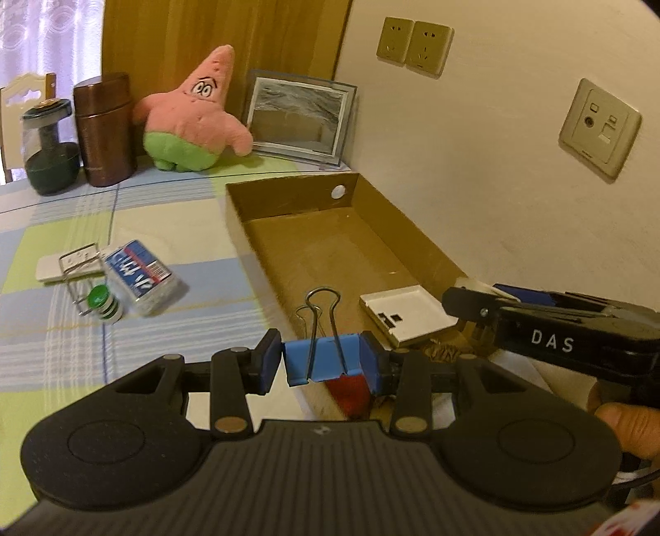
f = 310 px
Measure the spot at column 99, row 278 to the spot at column 504, row 331, straight line. I need it in centimetres.
39.9 centimeters.
Measure the spot at column 468, row 192 to the spot at column 126, row 201, straight line. I need it in centimetres.
52.4 centimeters.
Measure the spot at column 497, row 146 to the spot at column 136, row 217, straight line. I need it in centimetres.
51.5 centimeters.
What's the camera depth reading for the spot at column 99, row 278? I need it in centimetres.
30.4 centimeters.
The spot at column 497, row 146 — depth? I need it in centimetres.
33.2 centimeters.
